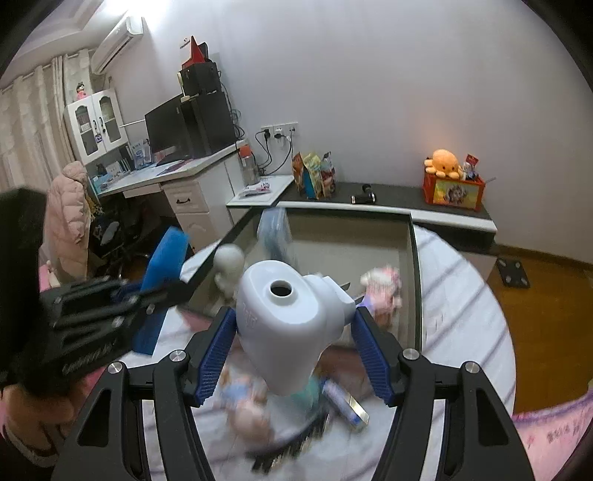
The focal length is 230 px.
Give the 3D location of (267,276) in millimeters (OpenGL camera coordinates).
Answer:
(-10, -9, -90)

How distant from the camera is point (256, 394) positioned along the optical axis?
19.8 cm

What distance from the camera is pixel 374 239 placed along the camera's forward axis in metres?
0.354

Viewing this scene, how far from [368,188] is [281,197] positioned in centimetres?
48.7

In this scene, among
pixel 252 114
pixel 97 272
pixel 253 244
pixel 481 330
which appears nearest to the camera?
pixel 481 330

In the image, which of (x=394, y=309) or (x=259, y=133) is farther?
(x=259, y=133)

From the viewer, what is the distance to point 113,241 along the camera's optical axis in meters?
1.427

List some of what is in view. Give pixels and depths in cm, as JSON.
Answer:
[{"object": "white plastic container", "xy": [289, 326], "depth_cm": 7.5}, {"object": "table", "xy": [463, 333], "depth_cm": 20.1}]

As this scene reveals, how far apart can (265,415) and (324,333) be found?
149 mm

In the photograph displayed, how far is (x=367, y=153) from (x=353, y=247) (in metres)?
1.024

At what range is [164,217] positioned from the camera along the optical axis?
2.286m

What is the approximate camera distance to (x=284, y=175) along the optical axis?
142.2cm

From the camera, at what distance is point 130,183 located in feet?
4.136

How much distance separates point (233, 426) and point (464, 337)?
264 mm

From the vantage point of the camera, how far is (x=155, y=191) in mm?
1165

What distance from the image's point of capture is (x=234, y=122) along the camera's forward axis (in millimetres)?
1287

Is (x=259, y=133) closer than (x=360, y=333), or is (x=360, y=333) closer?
(x=360, y=333)

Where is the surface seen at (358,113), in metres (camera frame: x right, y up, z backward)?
(0.357, 0.753, -1.022)
